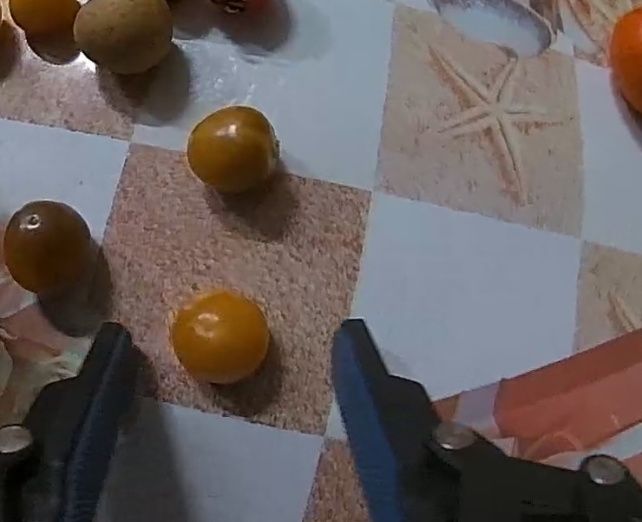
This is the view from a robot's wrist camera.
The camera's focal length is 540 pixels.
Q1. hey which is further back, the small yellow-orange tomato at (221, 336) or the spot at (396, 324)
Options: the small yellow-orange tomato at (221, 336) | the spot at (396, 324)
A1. the spot at (396, 324)

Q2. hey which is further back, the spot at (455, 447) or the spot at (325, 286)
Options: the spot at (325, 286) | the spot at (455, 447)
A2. the spot at (325, 286)

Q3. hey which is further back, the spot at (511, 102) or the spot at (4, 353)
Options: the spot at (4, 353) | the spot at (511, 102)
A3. the spot at (511, 102)

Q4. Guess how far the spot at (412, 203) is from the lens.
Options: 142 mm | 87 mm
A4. 142 mm

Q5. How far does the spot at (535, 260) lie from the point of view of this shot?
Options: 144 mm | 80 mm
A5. 144 mm

